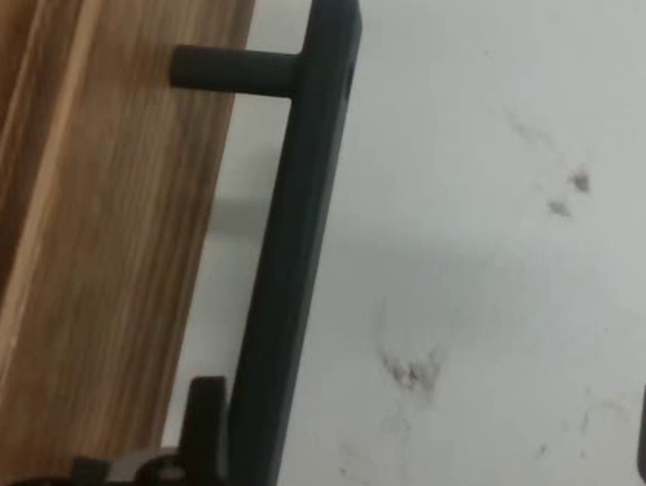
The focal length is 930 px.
The depth of the black bar handle at pixel column 294, row 254 is 26 cm.
The z-distance from the camera to the surface at column 360, row 482 is 31 cm.
The distance between the camera and the surface at column 628, row 324 comes out to 31 cm.
